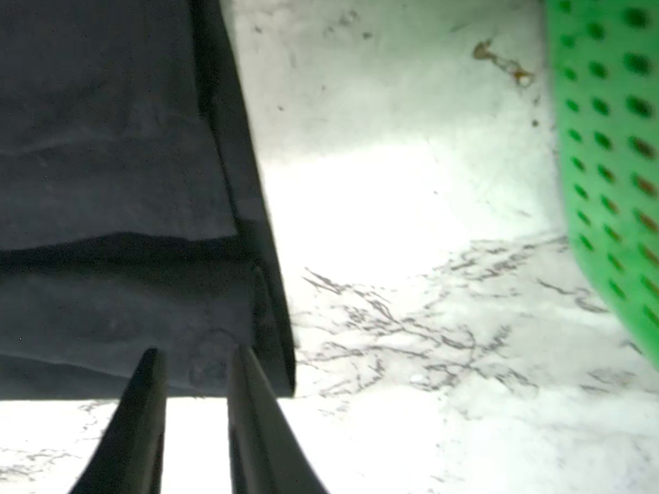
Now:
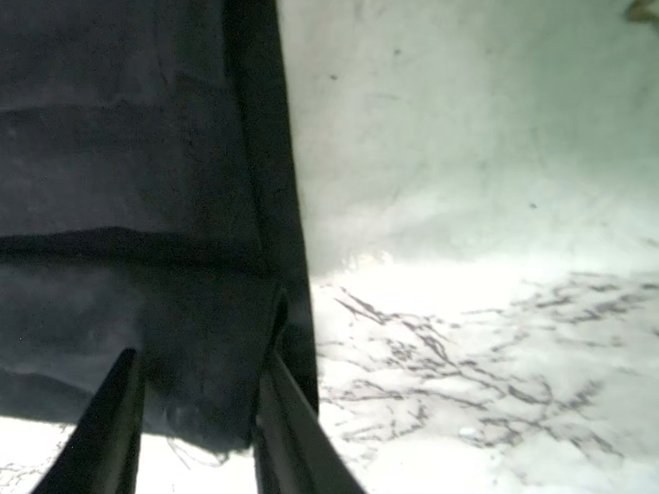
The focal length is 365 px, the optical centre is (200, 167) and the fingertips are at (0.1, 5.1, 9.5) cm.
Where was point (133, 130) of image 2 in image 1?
[137, 157]
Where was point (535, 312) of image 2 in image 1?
[451, 274]
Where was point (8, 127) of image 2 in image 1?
[40, 160]
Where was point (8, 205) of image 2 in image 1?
[41, 221]
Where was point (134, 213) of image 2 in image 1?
[141, 220]
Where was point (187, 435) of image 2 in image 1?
[208, 387]
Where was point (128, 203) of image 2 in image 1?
[135, 213]
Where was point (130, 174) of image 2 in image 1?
[136, 190]
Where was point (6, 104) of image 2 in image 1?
[41, 143]
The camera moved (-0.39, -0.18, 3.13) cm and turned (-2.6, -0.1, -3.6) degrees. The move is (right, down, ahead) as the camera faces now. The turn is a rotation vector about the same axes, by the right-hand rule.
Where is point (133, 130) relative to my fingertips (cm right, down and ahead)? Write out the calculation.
Match in image 1: (137, 157)
Lens distortion: small
With the camera's turn undone = (137, 157) rotated by (2.6, 0.1, 3.6) degrees = (139, 136)
Shift in x = 139 - 133 = 6 px, too small to triangulate
Estimated depth ≈ 9.1 cm
Right of the camera = (x - centre x) × depth / focal length = (133 - 200) × 9.1 / 365 = -1.7 cm
Down from the camera = (y - centre y) × depth / focal length = (130 - 167) × 9.1 / 365 = -0.9 cm
Offset = (right, down, depth) - fingertips = (-1.7, -0.9, 9.1) - (0.1, 5.1, 9.5) = (-1.8, -6.0, -0.4) cm
Between the fingers? no
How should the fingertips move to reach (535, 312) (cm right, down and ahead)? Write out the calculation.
Match in image 1: (451, 274)
Lens distortion: small
With the camera's turn undone = (451, 274) rotated by (2.6, 0.1, 3.6) degrees = (442, 272)
Shift in x = 442 - 535 = -93 px
Pixels from centre = 442 - 200 = 242 px
Depth = (focal length × move right - pixels from centre × move ahead) / shift = (365 × (-0.39) - 242 × 3.13) / (-93) = (-142.35 - 757.46) / (-93) = -899.81 / (-93) = 9.7 cm
Right of the camera ≈ 8.9 cm
Down from the camera ≈ 3.6 cm
Offset = (right, down, depth) - fingertips = (8.9, 3.6, 9.7) - (0.1, 5.1, 9.5) = (8.8, -1.5, 0.2) cm
Between the fingers? no
